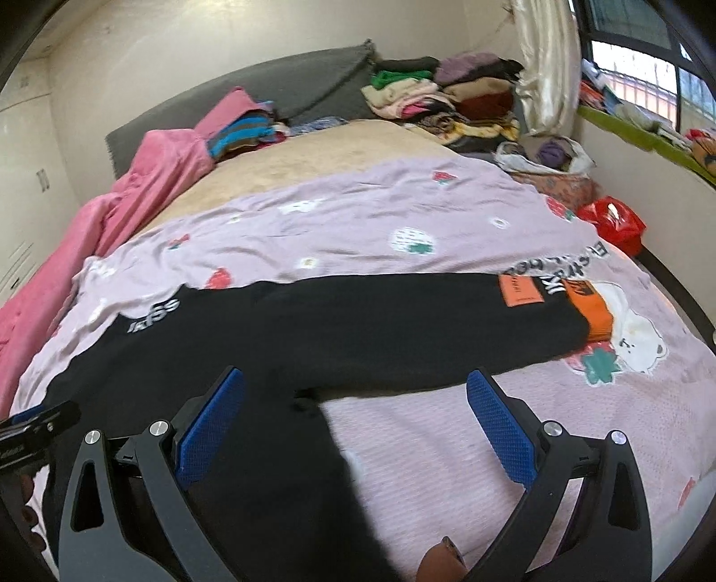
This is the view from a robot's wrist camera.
Query: What's the camera depth reading for the orange cuff located at (590, 309)?
A. 0.028 metres B. 0.106 metres C. 0.207 metres D. 0.054 metres
Result: C
Query: What's the camera depth reading for point (258, 79)?
A. 0.624 metres B. 1.369 metres
Result: B
Query: What's the camera depth reading for point (474, 292)?
A. 0.271 metres B. 0.912 metres C. 0.148 metres D. 0.497 metres
Result: A
Query: What's the camera depth reading for point (352, 132)?
A. 1.209 metres B. 2.288 metres
Result: A
